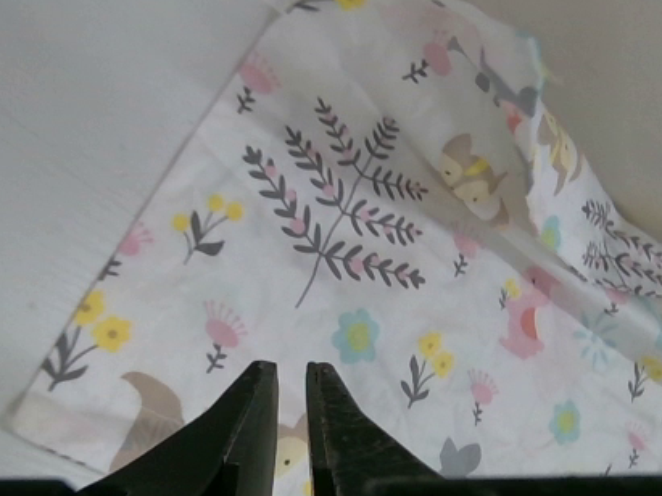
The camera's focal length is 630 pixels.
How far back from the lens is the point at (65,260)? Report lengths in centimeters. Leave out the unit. 23.4
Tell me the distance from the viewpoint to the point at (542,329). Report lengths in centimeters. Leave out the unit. 36.5
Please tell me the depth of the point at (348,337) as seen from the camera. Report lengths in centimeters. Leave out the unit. 29.6
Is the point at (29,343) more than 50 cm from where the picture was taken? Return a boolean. false
